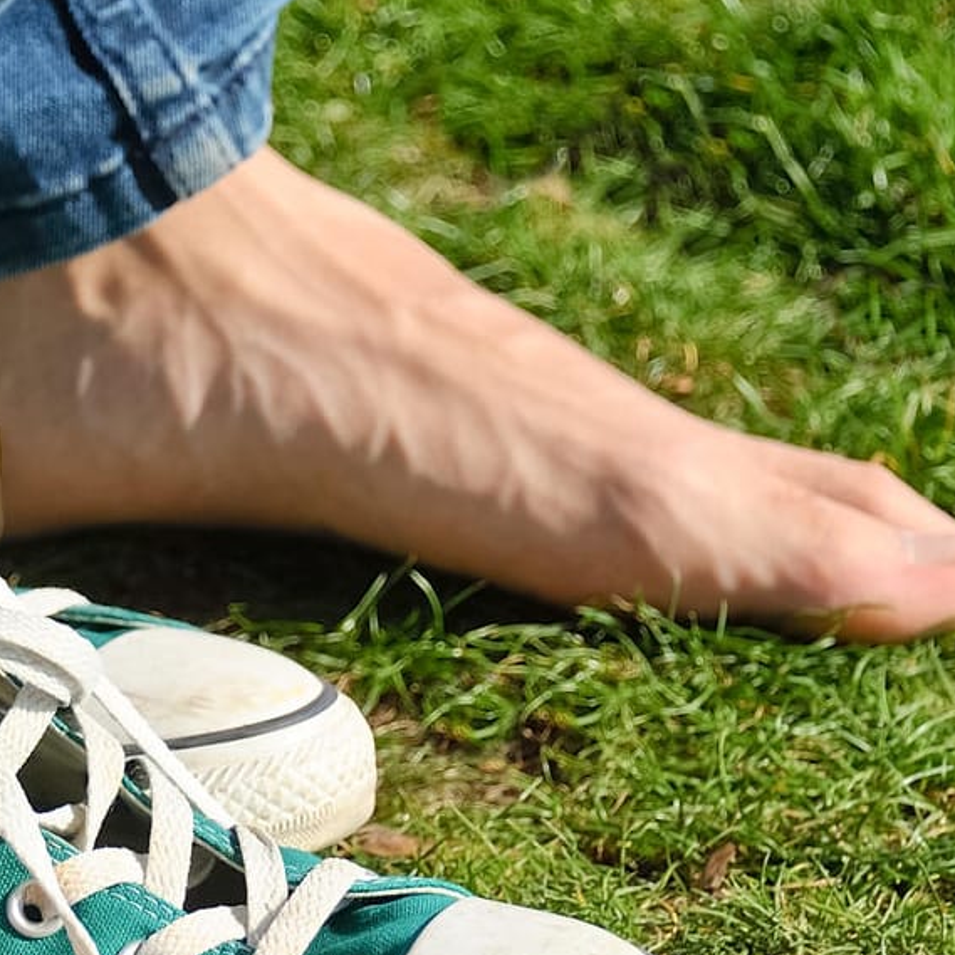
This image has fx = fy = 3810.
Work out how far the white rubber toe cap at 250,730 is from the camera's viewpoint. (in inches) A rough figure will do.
33
